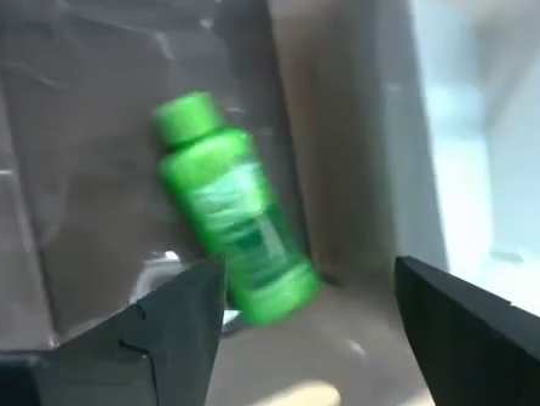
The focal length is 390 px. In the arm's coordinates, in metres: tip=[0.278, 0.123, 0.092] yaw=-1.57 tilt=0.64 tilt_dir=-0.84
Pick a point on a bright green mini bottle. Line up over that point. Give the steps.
Bright green mini bottle: at (236, 242)
Spot straight below the gripper: (237, 258)
Offset right in the image ≈ -0.001 m
Offset up in the image ≈ 0.006 m
Image right, in the arm's axes = (cos(yaw), sin(yaw)) = (cos(-1.57), sin(-1.57)) = (0.001, -1.000)
Image up, in the arm's axes = (-sin(yaw), cos(yaw)) = (1.000, 0.001)
Move = offset right × image right + offset up × image up = -0.001 × (0.001, -1.000) + 0.006 × (1.000, 0.001) = (0.006, 0.001) m
New position = tip + move = (0.278, 0.123) + (0.006, 0.001) = (0.284, 0.124) m
Distance to move = √(0.006² + 0.001²) = 0.006 m
Lined up to begin with (within 0.02 m)? 0.006 < 0.02, so yes
